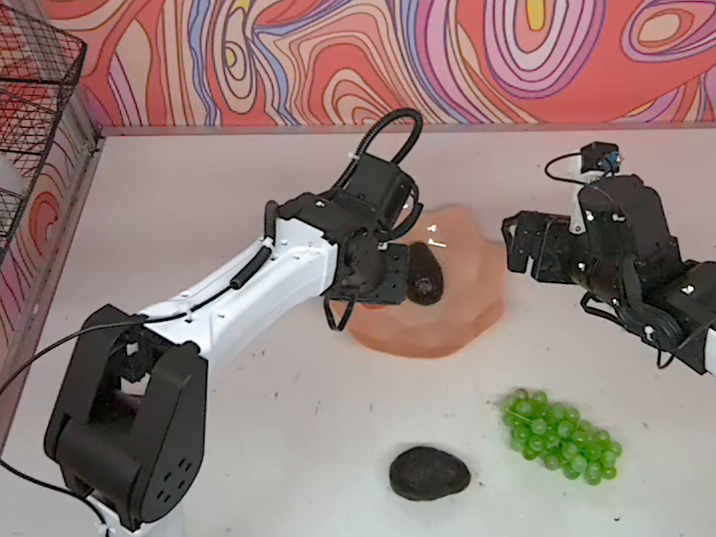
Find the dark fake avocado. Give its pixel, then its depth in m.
(420, 473), 0.821 m
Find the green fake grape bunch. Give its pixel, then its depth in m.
(555, 436), 0.852 m
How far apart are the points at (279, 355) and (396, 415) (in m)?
0.17
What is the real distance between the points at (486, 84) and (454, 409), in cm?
55.3
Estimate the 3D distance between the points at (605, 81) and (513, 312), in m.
0.45
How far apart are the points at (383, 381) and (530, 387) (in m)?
0.19
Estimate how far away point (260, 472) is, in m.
0.87
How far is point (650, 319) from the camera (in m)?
0.59
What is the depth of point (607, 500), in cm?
85.7
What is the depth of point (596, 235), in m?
0.64
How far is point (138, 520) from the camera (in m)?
0.50
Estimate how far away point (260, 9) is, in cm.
110.2
